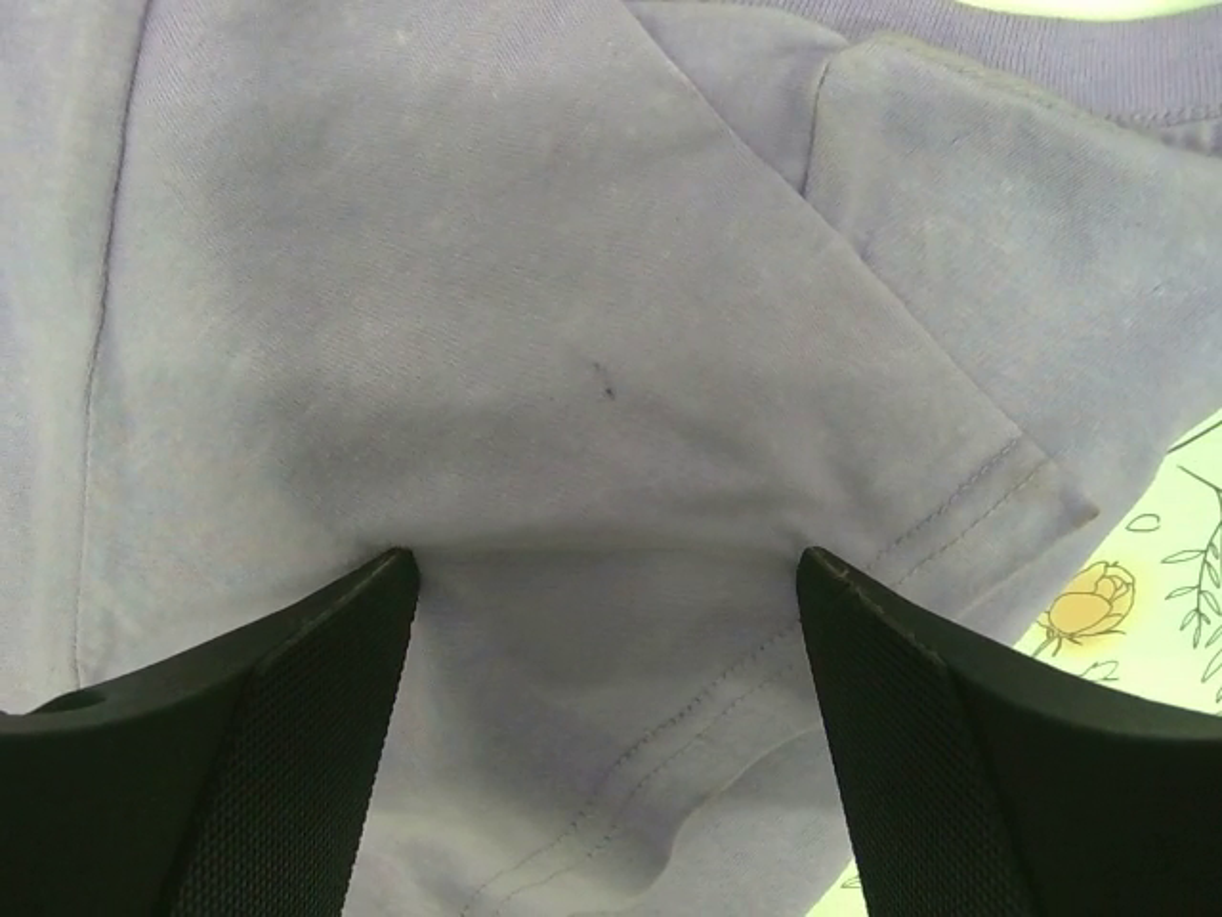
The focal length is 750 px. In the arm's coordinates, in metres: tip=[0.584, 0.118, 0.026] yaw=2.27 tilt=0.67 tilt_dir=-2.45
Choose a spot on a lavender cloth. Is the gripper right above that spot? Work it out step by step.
Lavender cloth: pixel (604, 304)
Spot straight below the gripper: (605, 551)
Error right in the picture ≈ 0.001 m
Error up in the picture ≈ 0.050 m
Picture right, in the arm's axes = (cos(yaw), sin(yaw)) = (cos(2.27), sin(2.27)) = (-0.644, 0.765)
Picture up, in the arm's axes = (-sin(yaw), cos(yaw)) = (-0.765, -0.644)
Move = error right × picture right + error up × picture up = 0.001 × (-0.644, 0.765) + 0.050 × (-0.765, -0.644) = (-0.039, -0.031) m
Target = tip + move = (0.584, 0.118) + (-0.039, -0.031) = (0.545, 0.087) m
Distance to move = √((-0.039)² + (-0.031)²) = 0.050 m
Lined up (within 0.02 m)? 0.050 ≥ 0.02, so no
